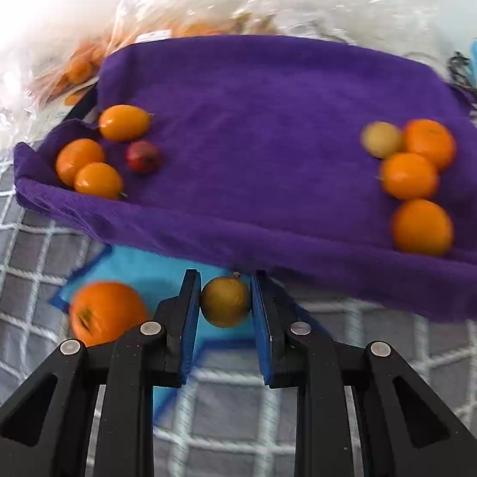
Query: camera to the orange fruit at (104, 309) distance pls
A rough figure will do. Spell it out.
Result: Eleven centimetres
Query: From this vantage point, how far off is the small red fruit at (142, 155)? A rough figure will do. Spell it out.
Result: Seventeen centimetres
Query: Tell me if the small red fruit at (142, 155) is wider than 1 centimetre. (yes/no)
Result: Yes
